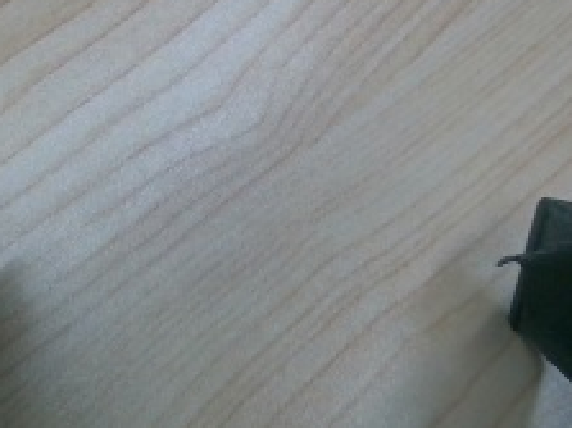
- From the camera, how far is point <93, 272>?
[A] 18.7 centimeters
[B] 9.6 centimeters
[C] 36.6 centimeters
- [B] 9.6 centimeters
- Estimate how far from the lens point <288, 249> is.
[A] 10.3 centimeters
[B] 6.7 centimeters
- [A] 10.3 centimeters
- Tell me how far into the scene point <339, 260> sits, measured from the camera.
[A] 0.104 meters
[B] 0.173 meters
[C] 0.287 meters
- [A] 0.104 meters
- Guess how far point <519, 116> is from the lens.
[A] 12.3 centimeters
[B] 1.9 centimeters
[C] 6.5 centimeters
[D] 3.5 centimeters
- [A] 12.3 centimeters
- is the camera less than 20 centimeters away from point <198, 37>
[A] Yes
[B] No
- [A] Yes
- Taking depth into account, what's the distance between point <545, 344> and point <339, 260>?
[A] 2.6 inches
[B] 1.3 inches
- [B] 1.3 inches
